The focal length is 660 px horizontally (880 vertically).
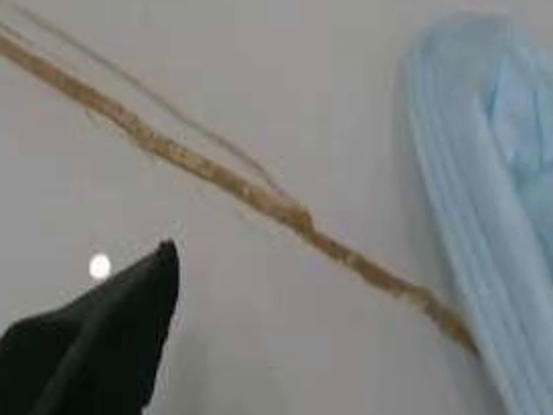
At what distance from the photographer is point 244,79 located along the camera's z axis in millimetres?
169

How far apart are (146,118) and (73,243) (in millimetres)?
31

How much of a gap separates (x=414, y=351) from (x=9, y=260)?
0.081 meters

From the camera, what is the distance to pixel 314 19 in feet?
0.603

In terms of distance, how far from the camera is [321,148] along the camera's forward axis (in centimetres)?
15.7

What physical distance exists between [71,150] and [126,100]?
0.016m

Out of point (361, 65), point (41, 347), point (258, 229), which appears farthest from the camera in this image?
point (361, 65)

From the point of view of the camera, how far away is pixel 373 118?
0.535 ft

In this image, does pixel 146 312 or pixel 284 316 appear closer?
pixel 146 312

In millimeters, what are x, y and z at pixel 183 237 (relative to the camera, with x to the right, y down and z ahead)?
(-19, 5, 143)

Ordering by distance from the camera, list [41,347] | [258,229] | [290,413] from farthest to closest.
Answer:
1. [258,229]
2. [290,413]
3. [41,347]

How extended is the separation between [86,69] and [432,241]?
89 millimetres

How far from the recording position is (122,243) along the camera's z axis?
5.57 inches

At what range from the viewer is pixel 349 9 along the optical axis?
0.612 ft

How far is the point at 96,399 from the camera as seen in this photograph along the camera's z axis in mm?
92

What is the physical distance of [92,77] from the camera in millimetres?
168

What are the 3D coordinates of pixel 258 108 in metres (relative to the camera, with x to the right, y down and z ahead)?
(-0.004, -0.018, 0.164)

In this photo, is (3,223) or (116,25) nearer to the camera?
(3,223)

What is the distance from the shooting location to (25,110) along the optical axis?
16.2 cm

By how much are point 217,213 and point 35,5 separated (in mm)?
72

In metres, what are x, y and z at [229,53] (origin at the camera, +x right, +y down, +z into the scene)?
(-0.011, -0.029, 0.175)

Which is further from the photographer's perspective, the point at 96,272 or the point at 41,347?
the point at 96,272
